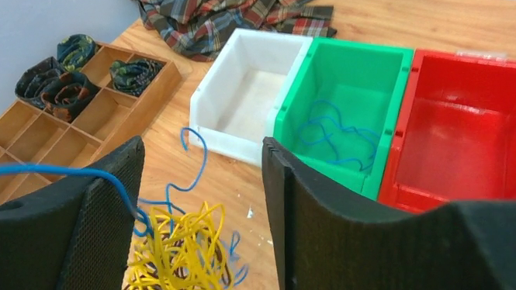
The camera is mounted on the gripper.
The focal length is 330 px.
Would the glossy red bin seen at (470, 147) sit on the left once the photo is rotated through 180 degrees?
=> yes
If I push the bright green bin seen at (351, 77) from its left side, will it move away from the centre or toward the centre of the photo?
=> away from the centre
